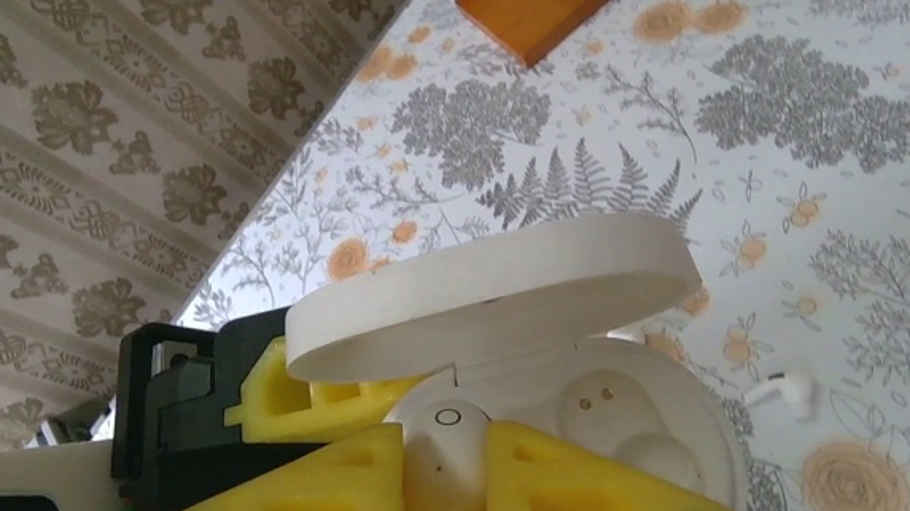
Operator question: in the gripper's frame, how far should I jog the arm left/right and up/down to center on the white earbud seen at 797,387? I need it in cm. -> 18.0 centimeters to the right and 13.3 centimeters down
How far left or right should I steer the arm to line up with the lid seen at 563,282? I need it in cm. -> 1.3 centimeters to the right
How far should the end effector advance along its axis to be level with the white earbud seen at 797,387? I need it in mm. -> approximately 171 millimeters
